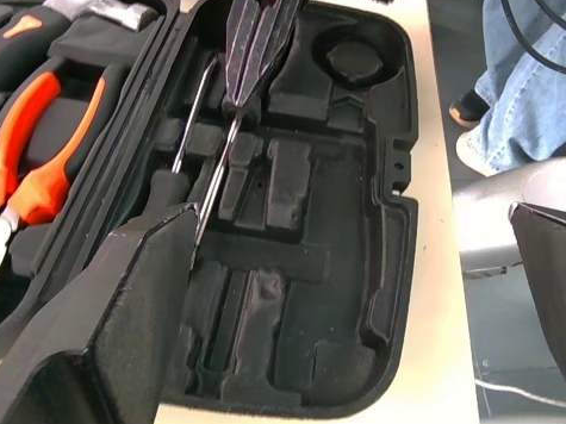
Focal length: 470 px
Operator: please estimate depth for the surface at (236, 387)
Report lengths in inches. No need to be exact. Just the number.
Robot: 7
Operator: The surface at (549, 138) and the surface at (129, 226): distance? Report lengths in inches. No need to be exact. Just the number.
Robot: 41
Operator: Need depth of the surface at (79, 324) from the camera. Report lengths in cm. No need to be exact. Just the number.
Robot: 6
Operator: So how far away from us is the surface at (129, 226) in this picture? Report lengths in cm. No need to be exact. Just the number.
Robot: 9
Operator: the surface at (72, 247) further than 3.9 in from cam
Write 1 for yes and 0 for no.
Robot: 1
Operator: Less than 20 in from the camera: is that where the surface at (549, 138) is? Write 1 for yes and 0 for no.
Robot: 0
